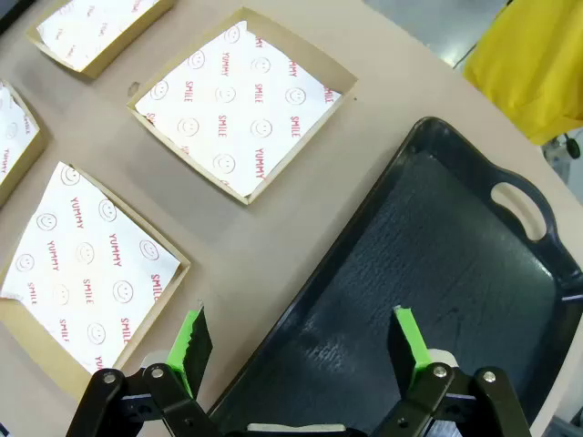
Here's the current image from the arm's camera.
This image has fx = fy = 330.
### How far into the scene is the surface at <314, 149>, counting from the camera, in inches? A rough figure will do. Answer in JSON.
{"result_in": 11}

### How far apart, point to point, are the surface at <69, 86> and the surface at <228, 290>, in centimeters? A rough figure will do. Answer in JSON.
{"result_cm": 25}

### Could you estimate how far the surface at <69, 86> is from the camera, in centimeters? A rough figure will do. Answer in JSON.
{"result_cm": 25}

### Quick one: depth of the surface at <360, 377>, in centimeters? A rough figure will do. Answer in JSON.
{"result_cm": 24}

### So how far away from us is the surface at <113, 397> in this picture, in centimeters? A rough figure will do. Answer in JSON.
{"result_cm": 8}

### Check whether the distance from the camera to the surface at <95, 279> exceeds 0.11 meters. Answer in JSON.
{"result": true}

